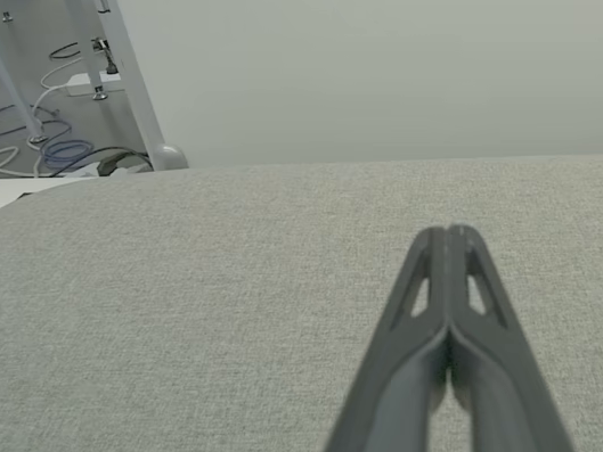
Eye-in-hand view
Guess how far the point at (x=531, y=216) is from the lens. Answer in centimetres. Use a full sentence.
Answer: In this image, the depth of the point at (x=531, y=216) is roughly 35.5 centimetres.
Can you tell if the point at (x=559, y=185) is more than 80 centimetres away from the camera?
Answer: no
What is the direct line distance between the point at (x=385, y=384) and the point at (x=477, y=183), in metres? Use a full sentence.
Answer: The distance from the point at (x=385, y=384) to the point at (x=477, y=183) is 0.360 metres.
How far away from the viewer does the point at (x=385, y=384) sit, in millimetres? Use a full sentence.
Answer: From the lens, the point at (x=385, y=384) is about 71 millimetres away.
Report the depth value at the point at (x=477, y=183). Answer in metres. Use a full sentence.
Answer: The point at (x=477, y=183) has a depth from the camera of 0.405 metres.
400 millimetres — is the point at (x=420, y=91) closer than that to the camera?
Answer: no
